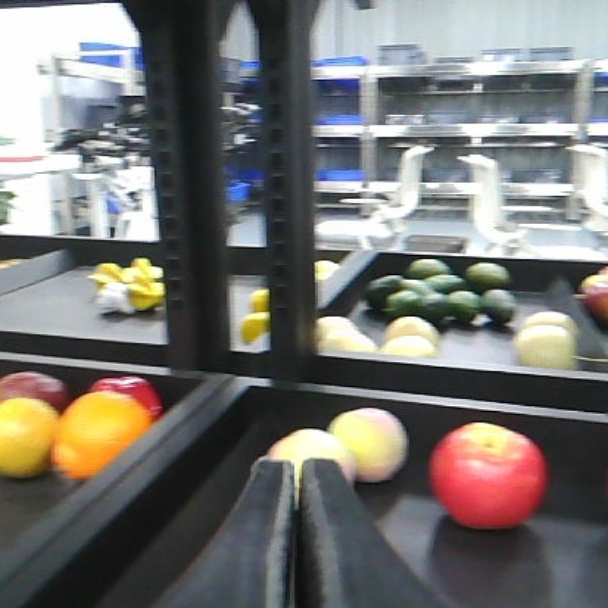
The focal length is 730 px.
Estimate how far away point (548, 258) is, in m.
1.476
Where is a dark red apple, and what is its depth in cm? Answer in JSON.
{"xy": [28, 383], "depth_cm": 85.2}
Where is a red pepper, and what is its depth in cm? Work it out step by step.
Position in the image: (133, 386)
Edges: (102, 378), (160, 403)
Apparent size = sqrt((160 - 102)^2 + (403 - 378)^2) = 63 px
Actual size ≈ 7.4 cm
Distance from the camera = focal length * actual size / apparent size = 730 * 7.4 / 63 = 85.7 cm
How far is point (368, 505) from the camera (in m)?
0.709
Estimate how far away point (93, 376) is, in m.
0.901
